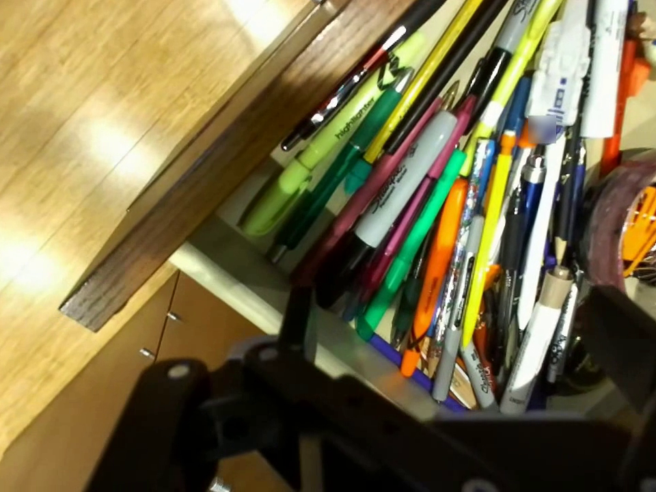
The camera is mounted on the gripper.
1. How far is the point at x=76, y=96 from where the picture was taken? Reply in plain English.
Depth: 113.0 cm.
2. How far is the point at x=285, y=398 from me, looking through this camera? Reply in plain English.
I'd say 9.9 cm.
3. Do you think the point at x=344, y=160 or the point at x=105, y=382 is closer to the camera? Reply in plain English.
The point at x=344, y=160, it seems.
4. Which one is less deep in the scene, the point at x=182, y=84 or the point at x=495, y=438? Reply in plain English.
The point at x=495, y=438 is the nearer one.
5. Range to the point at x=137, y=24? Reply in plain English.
About 110.1 cm from the camera.
